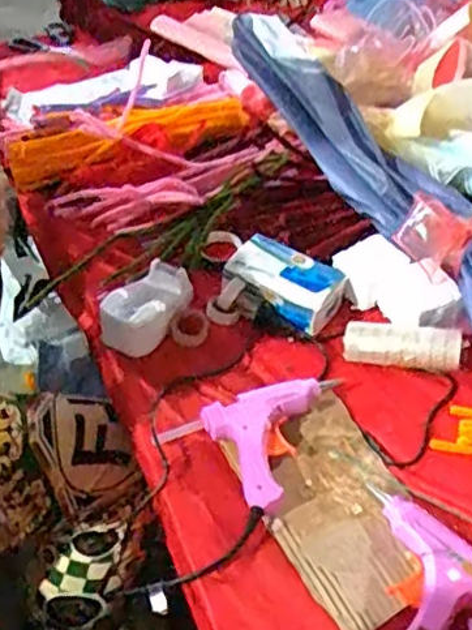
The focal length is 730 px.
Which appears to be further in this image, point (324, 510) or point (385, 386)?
point (385, 386)

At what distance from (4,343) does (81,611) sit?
0.738 m

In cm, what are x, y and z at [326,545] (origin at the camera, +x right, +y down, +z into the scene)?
(6.7, 17.2, 54.8)

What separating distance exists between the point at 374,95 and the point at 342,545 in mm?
625

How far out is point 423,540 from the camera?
533mm

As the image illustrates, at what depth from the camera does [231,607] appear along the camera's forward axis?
0.508 m

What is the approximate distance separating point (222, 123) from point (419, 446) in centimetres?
49.1

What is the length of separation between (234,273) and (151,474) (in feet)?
0.738

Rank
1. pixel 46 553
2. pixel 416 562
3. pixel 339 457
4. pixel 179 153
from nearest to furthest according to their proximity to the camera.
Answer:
pixel 416 562 → pixel 339 457 → pixel 46 553 → pixel 179 153

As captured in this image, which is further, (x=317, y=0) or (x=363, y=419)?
(x=317, y=0)

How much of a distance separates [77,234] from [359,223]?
316 millimetres

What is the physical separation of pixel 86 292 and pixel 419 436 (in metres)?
0.348

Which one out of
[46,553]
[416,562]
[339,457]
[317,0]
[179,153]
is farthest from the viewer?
[317,0]

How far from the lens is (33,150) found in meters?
0.865

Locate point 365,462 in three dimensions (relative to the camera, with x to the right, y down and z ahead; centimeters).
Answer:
(10.5, 12.1, 60.4)

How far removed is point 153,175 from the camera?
34.04 inches

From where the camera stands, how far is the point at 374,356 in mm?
671

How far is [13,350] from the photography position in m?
1.355

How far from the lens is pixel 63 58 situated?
3.840 feet

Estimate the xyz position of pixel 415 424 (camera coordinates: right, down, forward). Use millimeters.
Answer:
(153, 94, 636)

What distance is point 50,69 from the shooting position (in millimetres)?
1162

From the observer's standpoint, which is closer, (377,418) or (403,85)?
(377,418)

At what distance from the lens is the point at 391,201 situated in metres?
0.739
